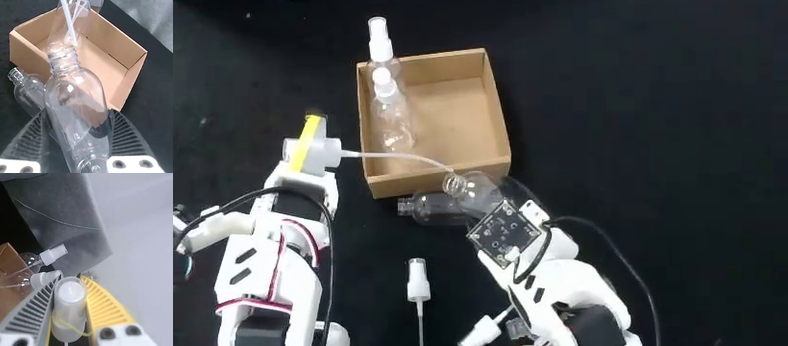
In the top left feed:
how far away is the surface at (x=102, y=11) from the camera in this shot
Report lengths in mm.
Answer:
366 millimeters.
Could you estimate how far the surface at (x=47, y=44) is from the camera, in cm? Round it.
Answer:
25 centimeters.
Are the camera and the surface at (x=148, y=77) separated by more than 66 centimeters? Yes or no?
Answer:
No.
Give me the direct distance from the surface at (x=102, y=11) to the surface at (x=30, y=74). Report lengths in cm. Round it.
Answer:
25 centimeters.
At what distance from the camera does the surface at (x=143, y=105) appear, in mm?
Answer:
274 millimeters.
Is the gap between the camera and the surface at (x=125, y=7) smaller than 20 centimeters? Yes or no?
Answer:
No.
